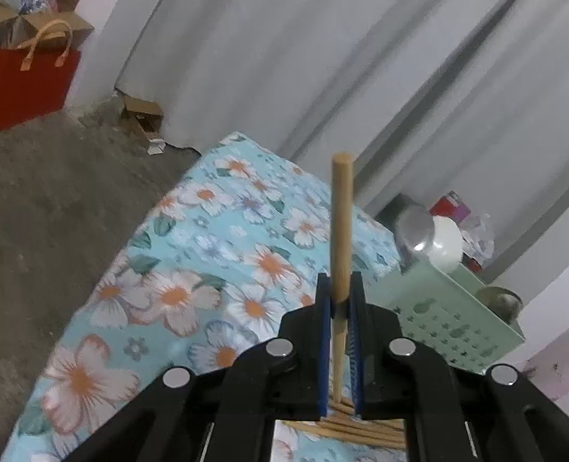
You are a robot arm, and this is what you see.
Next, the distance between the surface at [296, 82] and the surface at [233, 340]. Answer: Straight line: 115.6 cm.
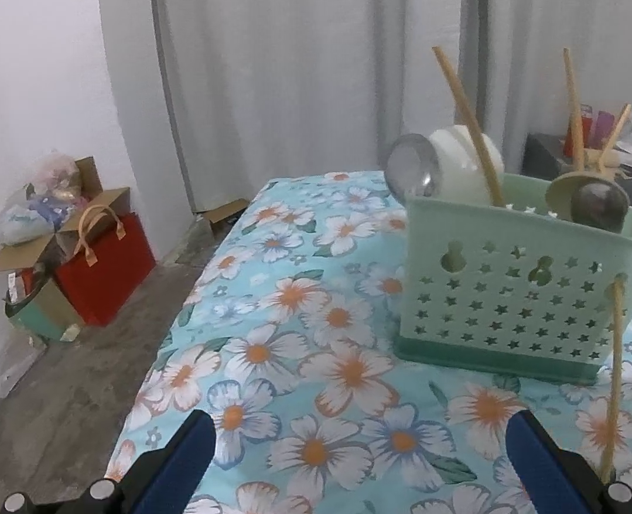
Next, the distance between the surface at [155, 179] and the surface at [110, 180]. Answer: Straight line: 18.3 cm.
